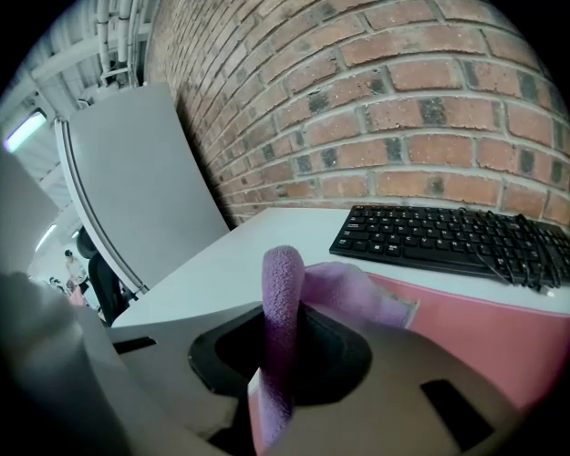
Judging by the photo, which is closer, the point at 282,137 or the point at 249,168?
the point at 282,137

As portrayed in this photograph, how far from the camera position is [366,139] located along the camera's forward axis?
19.8 cm

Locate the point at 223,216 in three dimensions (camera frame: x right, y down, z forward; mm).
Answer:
(-403, -77, 864)

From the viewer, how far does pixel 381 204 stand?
9.44 inches

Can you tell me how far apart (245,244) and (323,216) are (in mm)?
180

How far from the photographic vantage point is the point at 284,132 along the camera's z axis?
0.948ft

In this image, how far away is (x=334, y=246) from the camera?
0.178 metres

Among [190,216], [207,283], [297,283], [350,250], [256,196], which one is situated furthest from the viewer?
[190,216]

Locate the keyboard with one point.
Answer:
[439, 240]

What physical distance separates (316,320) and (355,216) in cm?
18.8

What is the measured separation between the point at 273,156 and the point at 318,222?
22.3cm

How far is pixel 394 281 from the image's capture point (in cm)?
11.5

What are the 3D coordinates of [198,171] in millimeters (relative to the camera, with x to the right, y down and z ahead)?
(-402, -264, 557)

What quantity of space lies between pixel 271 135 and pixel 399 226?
0.339 metres

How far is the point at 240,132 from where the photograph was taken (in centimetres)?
37.1

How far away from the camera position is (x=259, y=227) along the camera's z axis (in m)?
0.356

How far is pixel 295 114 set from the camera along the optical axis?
24.7 centimetres

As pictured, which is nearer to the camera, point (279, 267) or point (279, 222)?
point (279, 267)
